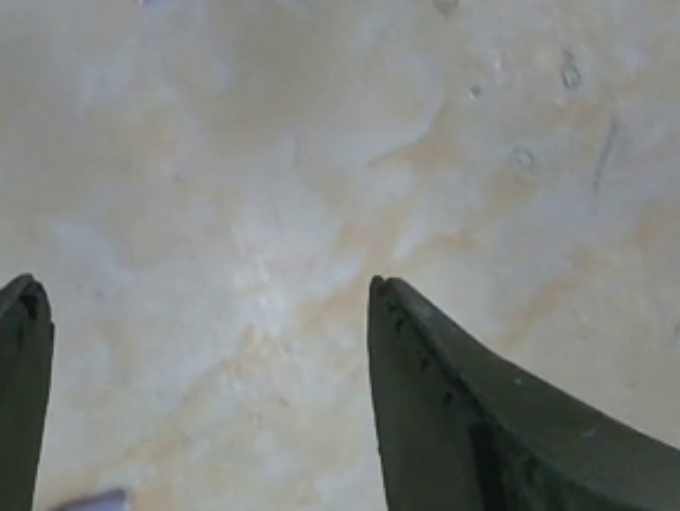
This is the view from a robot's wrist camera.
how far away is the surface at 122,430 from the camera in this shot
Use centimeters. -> About 25.4 cm from the camera.
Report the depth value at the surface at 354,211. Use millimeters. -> Its depth is about 246 mm.
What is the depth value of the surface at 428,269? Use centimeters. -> It's 25.4 cm away.
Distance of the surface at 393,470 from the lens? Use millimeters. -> About 132 mm.
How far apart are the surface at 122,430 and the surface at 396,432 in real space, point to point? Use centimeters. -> Looks like 14.4 cm.
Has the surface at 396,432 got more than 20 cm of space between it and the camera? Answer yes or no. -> no
